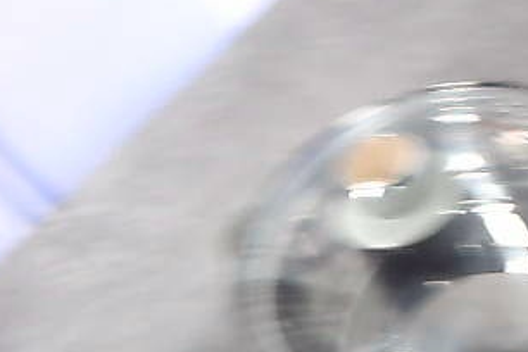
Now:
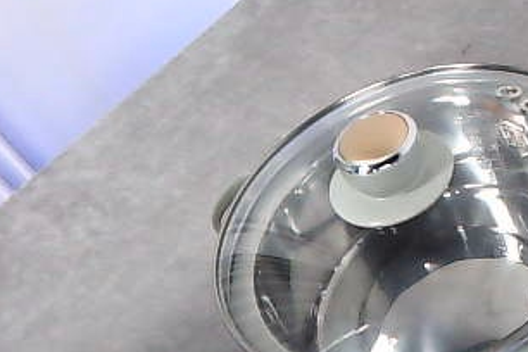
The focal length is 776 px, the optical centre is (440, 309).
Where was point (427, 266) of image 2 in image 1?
[441, 284]
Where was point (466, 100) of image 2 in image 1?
[472, 118]
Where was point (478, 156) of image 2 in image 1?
[489, 172]
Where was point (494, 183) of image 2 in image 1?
[506, 198]
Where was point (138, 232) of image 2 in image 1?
[155, 262]
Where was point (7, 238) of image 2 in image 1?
[29, 274]
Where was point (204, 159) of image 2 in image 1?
[216, 187]
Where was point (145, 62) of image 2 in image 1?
[151, 93]
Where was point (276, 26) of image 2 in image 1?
[280, 52]
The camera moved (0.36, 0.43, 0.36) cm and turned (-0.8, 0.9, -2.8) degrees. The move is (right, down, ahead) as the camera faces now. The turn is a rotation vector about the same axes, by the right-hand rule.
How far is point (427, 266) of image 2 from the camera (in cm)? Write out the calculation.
In image 1: (441, 284)
Lens distortion: small
Without the rotation = (441, 284) rotated by (0.8, -0.9, 2.8) degrees = (430, 273)
Shift in y = 273 − 266 = 7 px, too small to triangulate
Depth by eye ≈ 55.0 cm
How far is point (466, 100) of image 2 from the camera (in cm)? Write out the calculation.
In image 1: (472, 118)
Lens distortion: small
Without the rotation = (472, 118) rotated by (0.8, -0.9, 2.8) degrees = (469, 108)
Shift in y = 108 − 100 = 8 px, too small to triangulate
Depth by eye ≈ 48.8 cm
